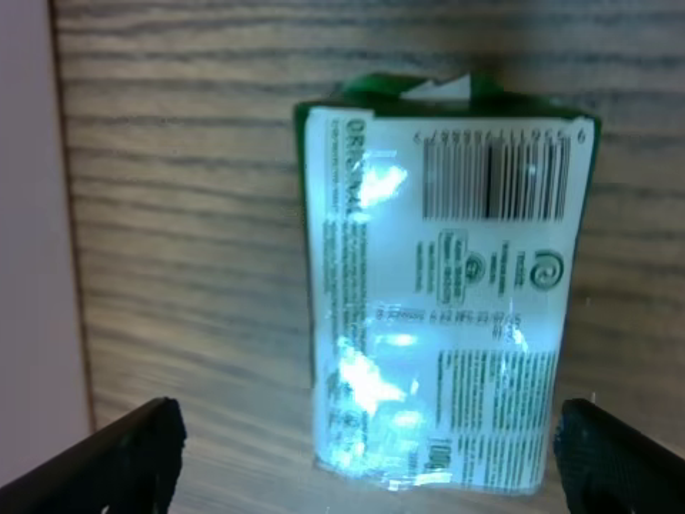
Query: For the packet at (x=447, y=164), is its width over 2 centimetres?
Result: yes
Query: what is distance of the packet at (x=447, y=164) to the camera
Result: I'd estimate 3.3 inches.
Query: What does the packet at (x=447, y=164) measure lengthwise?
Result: around 3.5 inches
